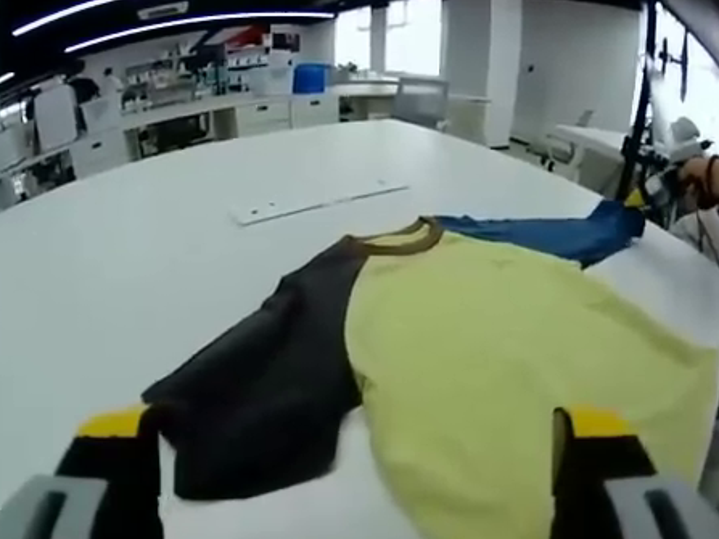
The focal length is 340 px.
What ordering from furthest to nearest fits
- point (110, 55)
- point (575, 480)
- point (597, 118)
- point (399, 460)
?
point (110, 55) > point (597, 118) > point (399, 460) > point (575, 480)

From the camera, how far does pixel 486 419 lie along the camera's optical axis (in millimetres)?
210

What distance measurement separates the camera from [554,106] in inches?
147.76

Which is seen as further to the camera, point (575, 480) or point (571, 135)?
point (571, 135)

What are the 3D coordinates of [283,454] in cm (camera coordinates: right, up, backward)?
(-4.5, -11.1, -17.9)

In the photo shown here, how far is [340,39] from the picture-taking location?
5.610 metres

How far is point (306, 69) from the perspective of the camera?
226.3 cm

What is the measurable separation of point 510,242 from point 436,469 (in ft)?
1.044

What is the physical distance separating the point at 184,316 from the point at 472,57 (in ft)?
14.852

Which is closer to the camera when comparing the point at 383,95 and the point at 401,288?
the point at 401,288

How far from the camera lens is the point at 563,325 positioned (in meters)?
0.290

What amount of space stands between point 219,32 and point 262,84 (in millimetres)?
4074

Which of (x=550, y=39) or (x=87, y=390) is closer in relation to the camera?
(x=87, y=390)

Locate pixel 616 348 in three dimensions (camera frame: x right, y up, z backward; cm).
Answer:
(25.7, -7.8, -26.1)

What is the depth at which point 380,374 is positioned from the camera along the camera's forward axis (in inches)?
9.42

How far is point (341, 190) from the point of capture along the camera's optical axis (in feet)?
1.839

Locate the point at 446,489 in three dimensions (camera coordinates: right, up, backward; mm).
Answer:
(53, -132, -168)

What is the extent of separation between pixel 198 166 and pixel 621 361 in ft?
2.773

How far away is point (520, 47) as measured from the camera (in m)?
3.462

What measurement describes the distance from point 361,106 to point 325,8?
4.241m

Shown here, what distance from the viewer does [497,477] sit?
17.2cm

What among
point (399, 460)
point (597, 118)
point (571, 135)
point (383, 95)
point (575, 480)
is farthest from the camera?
point (597, 118)

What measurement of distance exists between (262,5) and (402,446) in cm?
674.0
